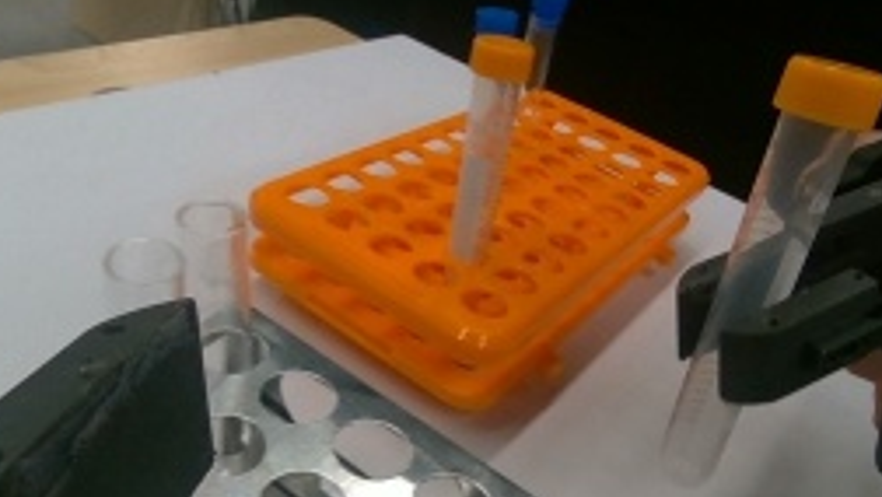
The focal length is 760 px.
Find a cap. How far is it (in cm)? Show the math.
Location: (834, 92)
Opposite edges: (782, 81), (881, 105)
Size in the image = sqrt((881 - 782)^2 + (105 - 81)^2) = 102 px
Physical size ≈ 1.9 cm
Distance from the camera = focal length * physical size / size in the image = 760 * 1.9 / 102 = 14.2 cm
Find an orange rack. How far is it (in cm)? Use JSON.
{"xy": [467, 327], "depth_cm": 26.5}
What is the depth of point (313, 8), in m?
1.425
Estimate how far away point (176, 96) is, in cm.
45.5
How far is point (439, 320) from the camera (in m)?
0.268
